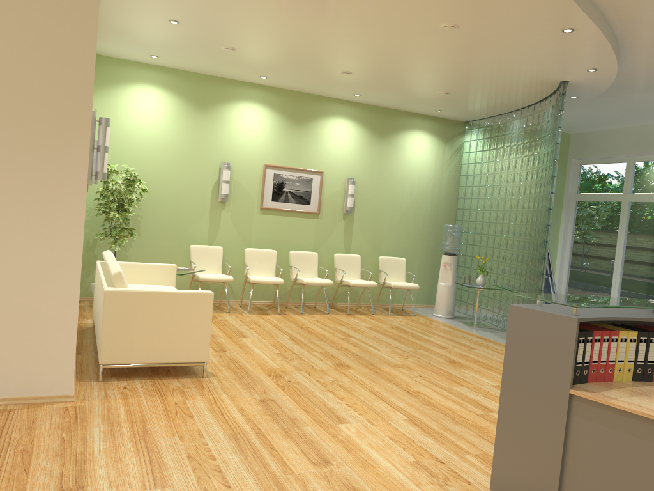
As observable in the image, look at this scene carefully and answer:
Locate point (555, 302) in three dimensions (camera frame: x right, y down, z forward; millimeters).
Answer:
(1198, 296, 2971)

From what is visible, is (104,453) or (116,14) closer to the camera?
(104,453)

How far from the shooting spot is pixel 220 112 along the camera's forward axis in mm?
8340

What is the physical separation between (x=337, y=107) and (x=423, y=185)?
2060 millimetres

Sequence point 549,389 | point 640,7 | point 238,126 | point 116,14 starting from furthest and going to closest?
point 238,126 → point 116,14 → point 640,7 → point 549,389

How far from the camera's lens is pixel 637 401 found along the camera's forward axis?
2.78 meters

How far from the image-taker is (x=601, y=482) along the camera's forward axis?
2767 millimetres

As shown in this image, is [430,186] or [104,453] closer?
[104,453]

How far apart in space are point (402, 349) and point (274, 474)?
363 centimetres

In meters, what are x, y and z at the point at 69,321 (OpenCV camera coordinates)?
(-1.81, 0.53, 3.98)

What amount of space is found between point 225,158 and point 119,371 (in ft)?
14.2

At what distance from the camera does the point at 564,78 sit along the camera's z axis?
6721 mm

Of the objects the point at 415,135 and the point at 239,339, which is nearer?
the point at 239,339

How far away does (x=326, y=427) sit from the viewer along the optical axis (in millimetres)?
3976

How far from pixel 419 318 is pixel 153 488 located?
21.0 feet

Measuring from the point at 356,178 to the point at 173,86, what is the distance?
3176 millimetres

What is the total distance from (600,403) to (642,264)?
8.03m

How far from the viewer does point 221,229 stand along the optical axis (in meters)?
8.50

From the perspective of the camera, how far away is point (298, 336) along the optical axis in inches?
268

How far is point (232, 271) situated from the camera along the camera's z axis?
8.62 metres

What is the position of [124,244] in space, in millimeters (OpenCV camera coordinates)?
(-2852, -13, 7966)

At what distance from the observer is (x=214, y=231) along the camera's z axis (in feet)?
27.8

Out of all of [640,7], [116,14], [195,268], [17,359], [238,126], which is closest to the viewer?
[17,359]
